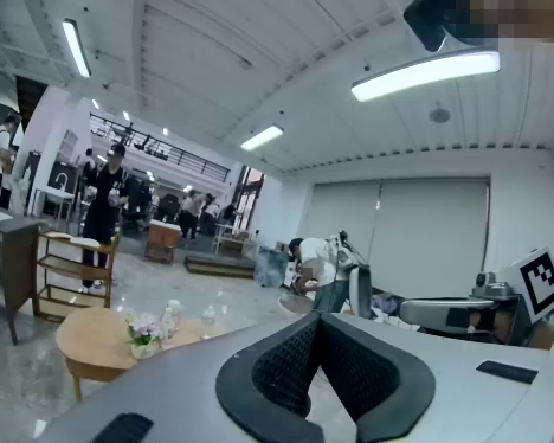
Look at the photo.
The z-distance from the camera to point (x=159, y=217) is 4.006 m.
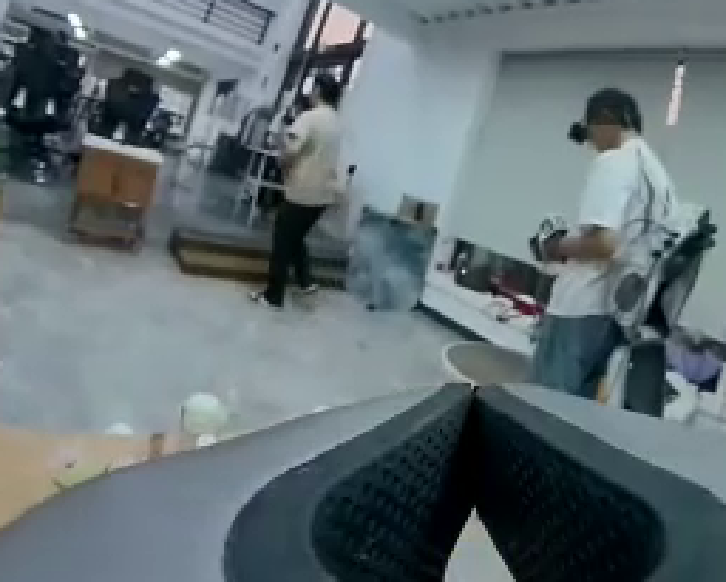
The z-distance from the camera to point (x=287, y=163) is 2.718 m.
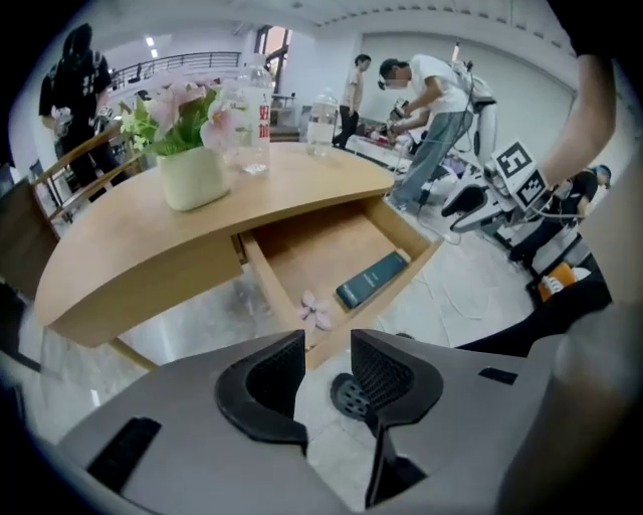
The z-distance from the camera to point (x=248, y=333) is 0.471 m.
